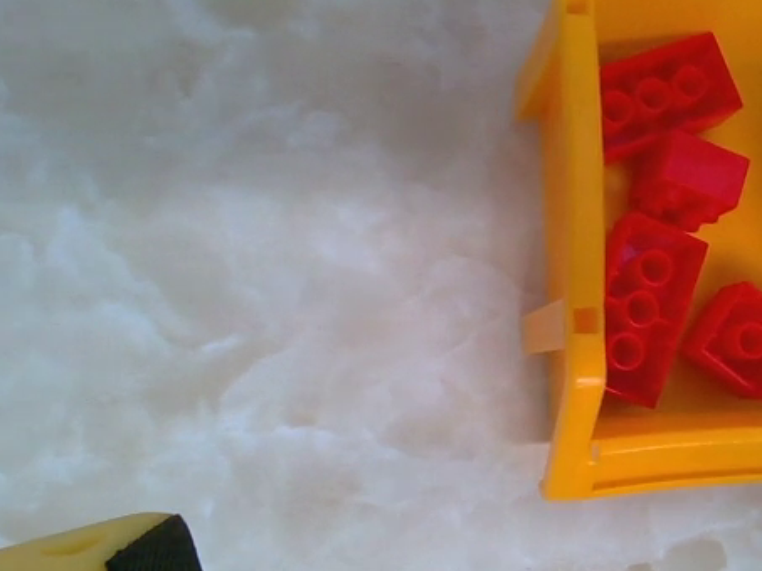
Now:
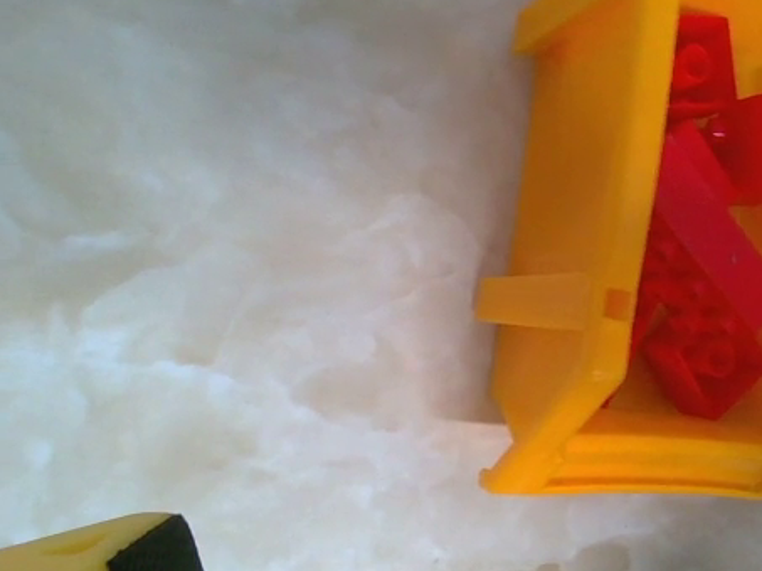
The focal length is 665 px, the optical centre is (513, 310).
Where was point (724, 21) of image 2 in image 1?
[708, 36]
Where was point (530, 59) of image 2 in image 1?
[536, 120]
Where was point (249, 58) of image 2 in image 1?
[306, 183]
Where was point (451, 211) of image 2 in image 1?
[488, 265]
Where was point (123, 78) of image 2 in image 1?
[221, 222]
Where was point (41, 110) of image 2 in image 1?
[172, 259]
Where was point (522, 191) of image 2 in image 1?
[548, 234]
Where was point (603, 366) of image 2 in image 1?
[584, 374]
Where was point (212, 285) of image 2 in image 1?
[307, 362]
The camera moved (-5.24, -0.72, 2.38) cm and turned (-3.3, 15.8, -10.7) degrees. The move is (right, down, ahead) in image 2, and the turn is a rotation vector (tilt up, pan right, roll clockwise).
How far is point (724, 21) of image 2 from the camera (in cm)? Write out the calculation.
Match in image 1: (708, 36)
Lens distortion: small
Without the rotation = (708, 36) rotated by (3.3, -15.8, 10.7) degrees = (572, 29)
Parallax in x = 572 − 724 = -152 px
Pixels from centre = 572 − 513 = 59 px
Depth = (focal length × move right − pixels from centre × move ahead) / parallax = (665 × (-5.24) − 59 × 2.38) / (-152) = (-3484.6 − 140.42) / (-152) = -3625.02 / (-152) = 23.8 cm
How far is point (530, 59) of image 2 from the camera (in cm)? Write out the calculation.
Match in image 1: (536, 120)
Lens distortion: small
Without the rotation = (536, 120) rotated by (3.3, -15.8, 10.7) degrees = (390, 64)
Parallax in x = 390 − 530 = -140 px
Pixels from centre = 390 − 513 = -123 px
Depth = (focal length × move right − pixels from centre × move ahead) / parallax = (665 × (-5.24) − (-123) × 2.38) / (-140) = (-3484.6 − (-292.74)) / (-140) = -3191.86 / (-140) = 22.8 cm
